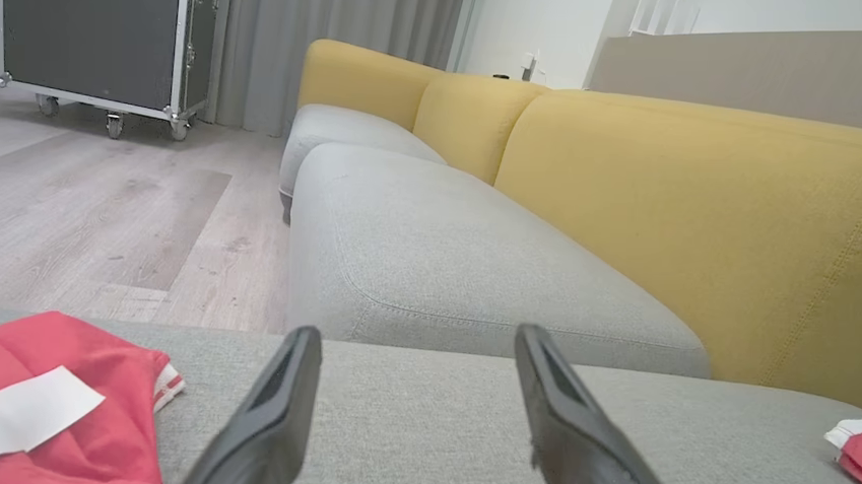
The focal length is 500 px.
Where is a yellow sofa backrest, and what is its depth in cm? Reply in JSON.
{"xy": [800, 227], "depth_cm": 66.4}
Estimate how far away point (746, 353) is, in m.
0.71
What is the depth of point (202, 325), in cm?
100.4
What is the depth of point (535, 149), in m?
1.41
